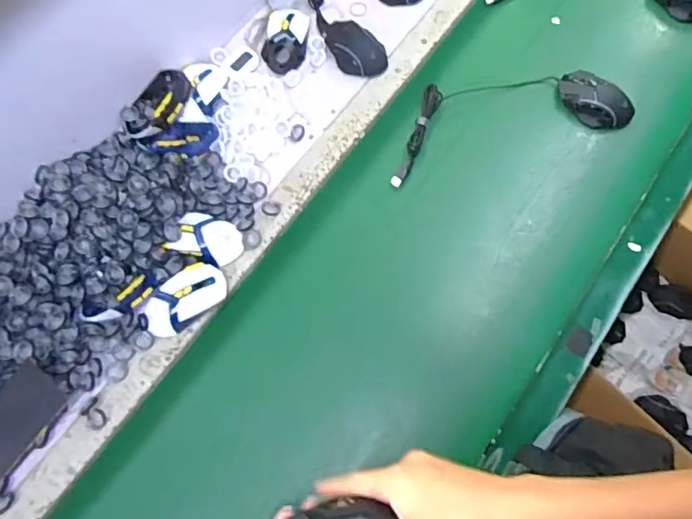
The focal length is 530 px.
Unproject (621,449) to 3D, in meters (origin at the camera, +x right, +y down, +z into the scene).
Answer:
(0.255, 0.176, 0.476)

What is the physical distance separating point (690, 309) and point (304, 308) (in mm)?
947

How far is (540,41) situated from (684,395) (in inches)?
33.44

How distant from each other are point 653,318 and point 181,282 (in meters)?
1.02

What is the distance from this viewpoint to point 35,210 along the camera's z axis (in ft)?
2.44

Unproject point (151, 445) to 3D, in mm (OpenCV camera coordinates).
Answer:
(-243, 236, 728)

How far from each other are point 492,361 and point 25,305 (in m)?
0.63

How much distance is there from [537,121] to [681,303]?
0.69m

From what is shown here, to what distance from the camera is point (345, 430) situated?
741 mm

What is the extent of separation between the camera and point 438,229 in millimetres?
759

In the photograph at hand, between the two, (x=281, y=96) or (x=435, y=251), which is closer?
(x=435, y=251)

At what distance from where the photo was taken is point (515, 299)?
74.1 centimetres

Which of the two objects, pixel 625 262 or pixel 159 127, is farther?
pixel 159 127

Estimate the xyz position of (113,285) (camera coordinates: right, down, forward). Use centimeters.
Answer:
(-30.2, 3.3, 74.6)

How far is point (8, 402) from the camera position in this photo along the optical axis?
28.68 inches

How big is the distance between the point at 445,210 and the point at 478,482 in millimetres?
459

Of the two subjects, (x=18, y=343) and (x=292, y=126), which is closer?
(x=18, y=343)

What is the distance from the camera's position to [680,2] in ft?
2.56

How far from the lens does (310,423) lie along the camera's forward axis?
2.458 feet

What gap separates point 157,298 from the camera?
0.74 metres

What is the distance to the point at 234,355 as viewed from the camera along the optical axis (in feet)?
2.46
